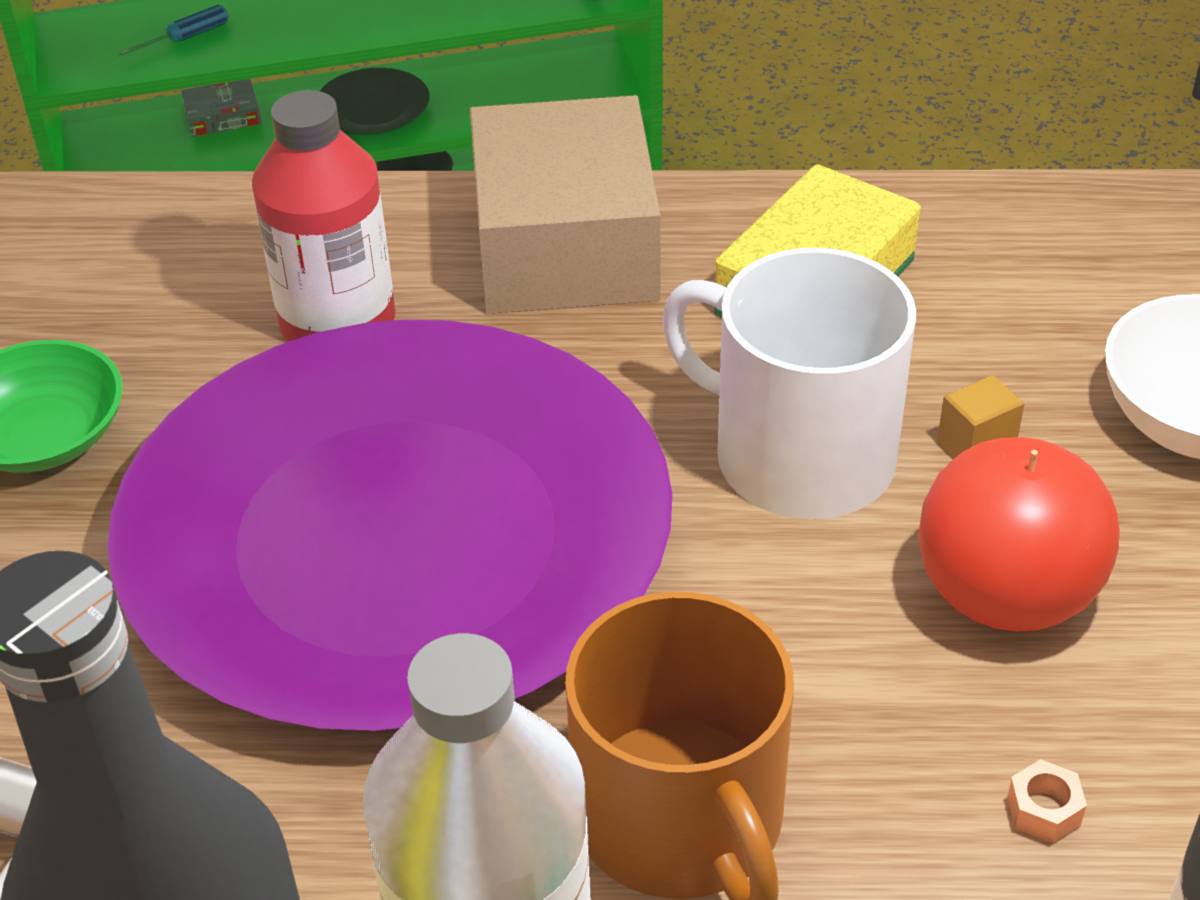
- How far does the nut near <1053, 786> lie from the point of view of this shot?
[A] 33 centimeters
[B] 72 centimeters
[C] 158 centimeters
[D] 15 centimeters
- B
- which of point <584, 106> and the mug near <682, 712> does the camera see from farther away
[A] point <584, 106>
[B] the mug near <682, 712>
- A
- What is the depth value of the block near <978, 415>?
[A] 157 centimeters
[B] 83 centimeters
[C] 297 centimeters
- B
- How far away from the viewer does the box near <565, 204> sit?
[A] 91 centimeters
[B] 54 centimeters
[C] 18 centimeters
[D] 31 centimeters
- A
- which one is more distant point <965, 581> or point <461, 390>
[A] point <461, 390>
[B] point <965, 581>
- A
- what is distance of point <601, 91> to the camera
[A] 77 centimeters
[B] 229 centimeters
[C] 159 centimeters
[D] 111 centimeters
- B
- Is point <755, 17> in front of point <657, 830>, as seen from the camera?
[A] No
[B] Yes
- A
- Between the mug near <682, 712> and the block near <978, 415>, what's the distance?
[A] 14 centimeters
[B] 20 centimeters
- B
